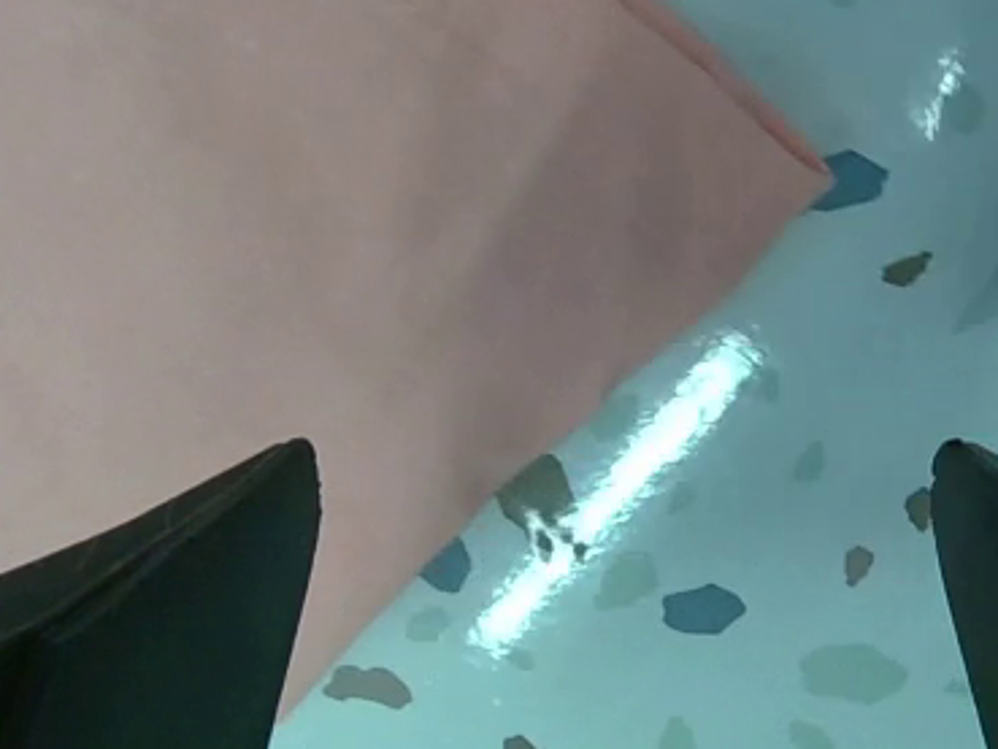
**Question:** Quick sanity check: is the pink cloth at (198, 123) closer than 6.8 cm to the end effector tips?
**Answer:** no

